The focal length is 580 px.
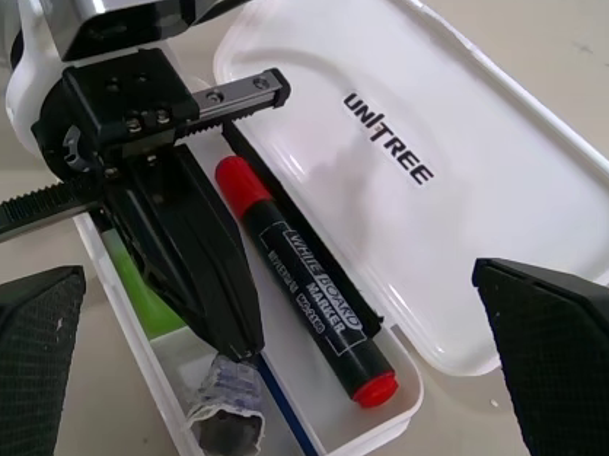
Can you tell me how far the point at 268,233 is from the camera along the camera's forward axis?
23.5 centimetres

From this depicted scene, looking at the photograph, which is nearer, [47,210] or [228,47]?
[47,210]

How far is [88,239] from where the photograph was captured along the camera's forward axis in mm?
222

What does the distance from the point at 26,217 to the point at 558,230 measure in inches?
6.80

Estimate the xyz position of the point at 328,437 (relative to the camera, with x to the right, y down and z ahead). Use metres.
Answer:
(0.008, 0.074, 0.204)

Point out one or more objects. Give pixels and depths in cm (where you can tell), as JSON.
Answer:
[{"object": "thin blue stick", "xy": [280, 401], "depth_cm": 20.3}, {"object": "open pencil case", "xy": [464, 178], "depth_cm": 21.7}, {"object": "green marker", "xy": [130, 284]}, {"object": "red marker", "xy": [305, 284], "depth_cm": 22.3}]

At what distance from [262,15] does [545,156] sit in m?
0.149

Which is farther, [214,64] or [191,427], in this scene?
[214,64]

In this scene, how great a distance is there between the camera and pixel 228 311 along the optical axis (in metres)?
0.169

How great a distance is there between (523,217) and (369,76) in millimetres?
85

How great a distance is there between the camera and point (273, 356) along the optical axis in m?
0.223

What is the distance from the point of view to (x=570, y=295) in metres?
0.081

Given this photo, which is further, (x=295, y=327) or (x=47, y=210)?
(x=295, y=327)

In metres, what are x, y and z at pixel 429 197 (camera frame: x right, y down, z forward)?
(0.046, -0.012, 0.225)

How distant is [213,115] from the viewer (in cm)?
19.0

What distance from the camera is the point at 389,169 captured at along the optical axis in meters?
0.235

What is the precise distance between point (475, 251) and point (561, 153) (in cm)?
4.3

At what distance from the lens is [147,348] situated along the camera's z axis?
196 mm
